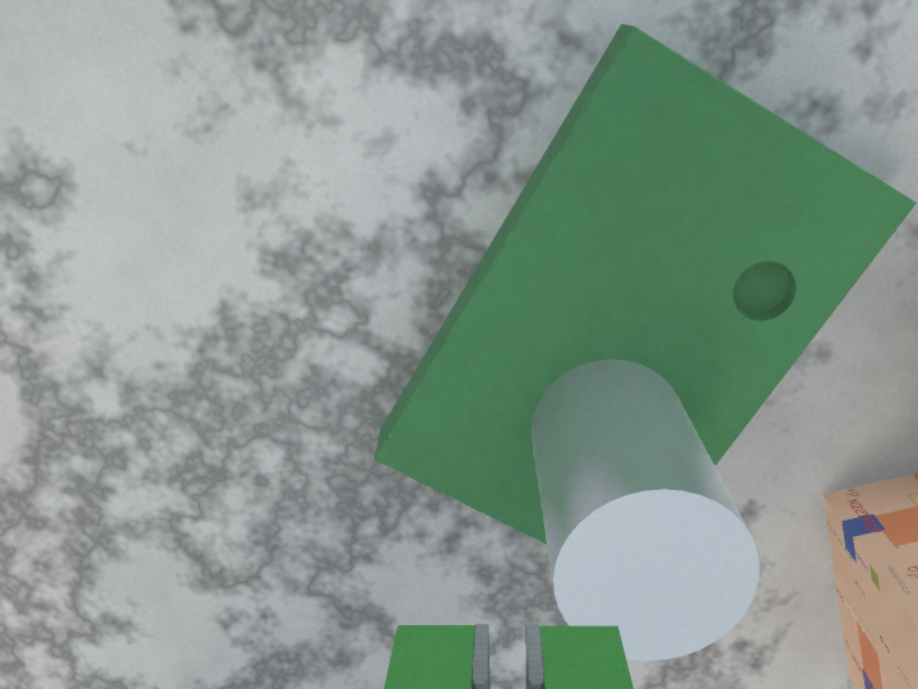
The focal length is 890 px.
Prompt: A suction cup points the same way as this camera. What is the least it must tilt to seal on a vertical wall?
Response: Approximately 68°.

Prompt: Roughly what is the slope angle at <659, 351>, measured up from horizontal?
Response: Approximately 0°.

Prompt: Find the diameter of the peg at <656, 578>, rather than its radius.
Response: Approximately 4.1cm.

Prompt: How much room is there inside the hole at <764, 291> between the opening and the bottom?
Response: Approximately 0.5cm.

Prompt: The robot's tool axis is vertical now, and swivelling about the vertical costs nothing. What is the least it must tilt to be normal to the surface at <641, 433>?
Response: Approximately 90°.

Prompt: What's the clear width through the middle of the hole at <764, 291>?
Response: Approximately 1.6cm.

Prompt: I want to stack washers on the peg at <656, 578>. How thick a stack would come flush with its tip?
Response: Approximately 6.4cm.

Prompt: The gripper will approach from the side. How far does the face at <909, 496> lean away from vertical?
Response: Approximately 0°.

